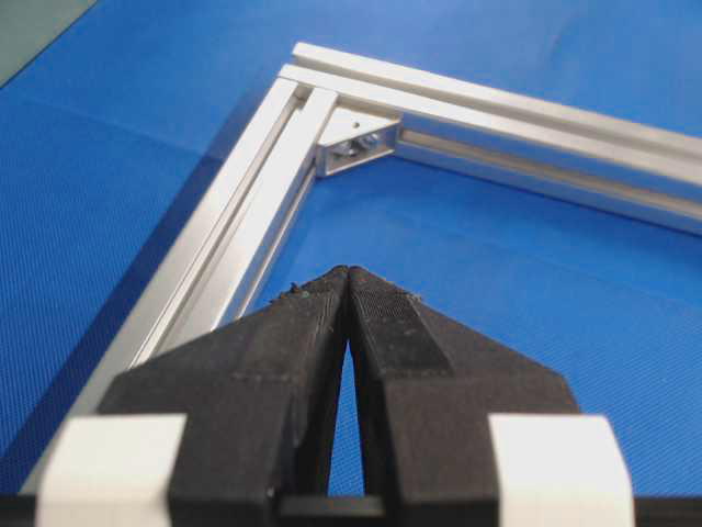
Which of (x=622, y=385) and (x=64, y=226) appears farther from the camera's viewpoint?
(x=64, y=226)

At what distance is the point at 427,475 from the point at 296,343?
0.034 meters

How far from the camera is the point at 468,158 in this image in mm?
258

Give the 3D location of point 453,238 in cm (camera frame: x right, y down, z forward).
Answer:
(4.1, -0.7, 24.7)

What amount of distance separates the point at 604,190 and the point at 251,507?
0.722 feet

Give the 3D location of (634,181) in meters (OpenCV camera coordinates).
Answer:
(0.105, -0.027, 0.248)

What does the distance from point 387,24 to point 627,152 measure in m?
0.132

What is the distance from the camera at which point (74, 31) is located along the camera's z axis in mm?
307

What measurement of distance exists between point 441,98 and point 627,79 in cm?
10.5

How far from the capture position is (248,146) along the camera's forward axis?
24.1 cm

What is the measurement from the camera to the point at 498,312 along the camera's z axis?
229 millimetres

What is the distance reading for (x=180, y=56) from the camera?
11.82 inches

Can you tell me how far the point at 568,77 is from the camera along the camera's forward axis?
30.7 centimetres

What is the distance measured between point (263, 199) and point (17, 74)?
0.443 ft

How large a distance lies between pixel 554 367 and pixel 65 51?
0.236 metres

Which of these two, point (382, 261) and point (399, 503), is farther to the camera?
point (382, 261)

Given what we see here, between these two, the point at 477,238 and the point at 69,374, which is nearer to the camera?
the point at 69,374

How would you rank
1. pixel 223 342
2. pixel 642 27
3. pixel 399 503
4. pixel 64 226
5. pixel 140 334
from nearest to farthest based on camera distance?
pixel 399 503, pixel 223 342, pixel 140 334, pixel 64 226, pixel 642 27

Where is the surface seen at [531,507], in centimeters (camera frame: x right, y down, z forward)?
(1.7, 2.2, 6.2)

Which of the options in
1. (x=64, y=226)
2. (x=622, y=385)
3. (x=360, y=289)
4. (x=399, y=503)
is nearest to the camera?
(x=399, y=503)

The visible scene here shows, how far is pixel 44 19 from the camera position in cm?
30.8

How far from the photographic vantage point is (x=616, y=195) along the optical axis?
0.250 meters

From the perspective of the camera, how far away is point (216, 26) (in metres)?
0.315
